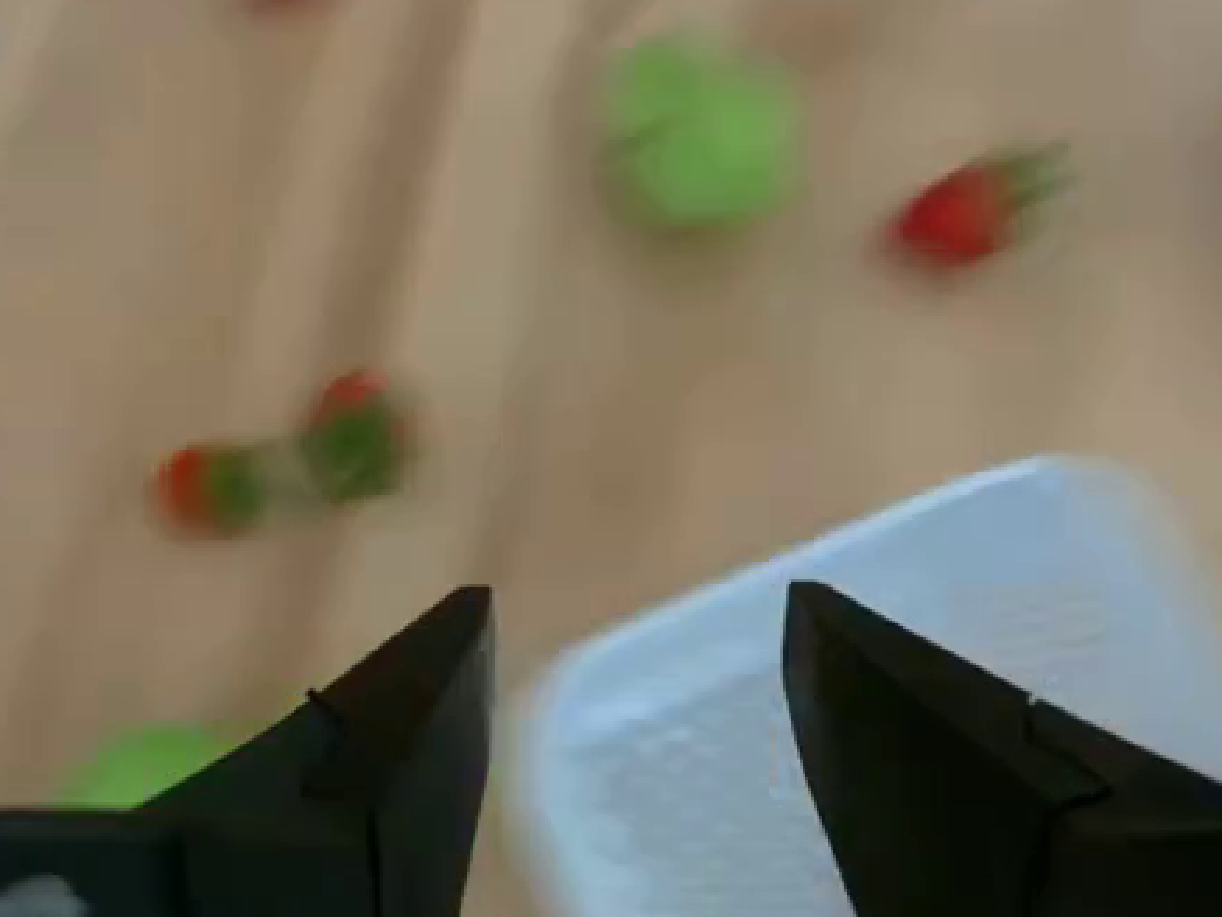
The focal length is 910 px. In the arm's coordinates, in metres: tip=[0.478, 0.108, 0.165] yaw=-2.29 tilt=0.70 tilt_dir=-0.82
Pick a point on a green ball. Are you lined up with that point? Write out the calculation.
Green ball: at (157, 756)
Going straight down, the gripper lands at: (536, 716)
Error right in the image ≈ -0.097 m
Error up in the image ≈ -0.013 m
Image right, in the arm's axes = (cos(yaw), sin(yaw)) = (cos(-2.29), sin(-2.29)) = (-0.659, -0.752)
Image up, in the arm's axes = (-sin(yaw), cos(yaw)) = (0.752, -0.659)
Move = error right × image right + error up × image up = -0.097 × (-0.659, -0.752) + (-0.013) × (0.752, -0.659) = (0.054, 0.082) m
Goal = tip + move = (0.478, 0.108) + (0.054, 0.082) = (0.532, 0.190) m
Distance to move = √(0.054² + 0.082²) = 0.098 m
Lined up (within 0.02 m)? 0.098 ≥ 0.02, so no
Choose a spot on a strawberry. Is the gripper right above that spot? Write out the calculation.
Strawberry: at (966, 213)
Going straight down, the gripper lands at: (536, 716)
Error right in the image ≈ 0.139 m
Error up in the image ≈ 0.159 m
Image right, in the arm's axes = (cos(yaw), sin(yaw)) = (cos(-2.29), sin(-2.29)) = (-0.659, -0.752)
Image up, in the arm's axes = (-sin(yaw), cos(yaw)) = (0.752, -0.659)
Move = error right × image right + error up × image up = 0.139 × (-0.659, -0.752) + 0.159 × (0.752, -0.659) = (0.028, -0.209) m
Goal = tip + move = (0.478, 0.108) + (0.028, -0.209) = (0.506, -0.101) m
Distance to move = √(0.028² + (-0.209)²) = 0.211 m
Lined up (within 0.02 m)? 0.211 ≥ 0.02, so no
